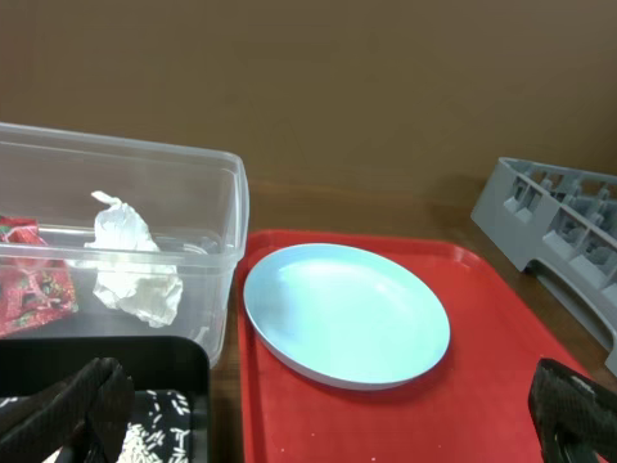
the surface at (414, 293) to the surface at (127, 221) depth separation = 63 millimetres
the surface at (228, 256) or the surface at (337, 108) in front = The surface at (228, 256)
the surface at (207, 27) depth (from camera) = 518 millimetres
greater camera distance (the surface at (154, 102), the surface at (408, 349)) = The surface at (154, 102)
